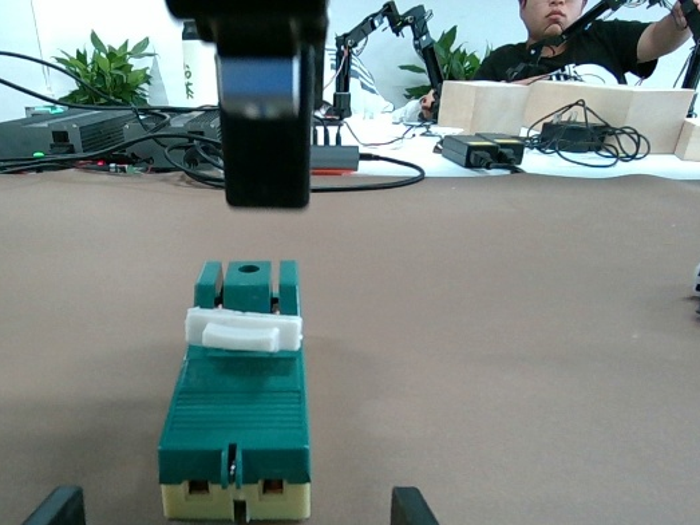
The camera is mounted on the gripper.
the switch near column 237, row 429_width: 4 cm
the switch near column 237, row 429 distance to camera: 15 cm
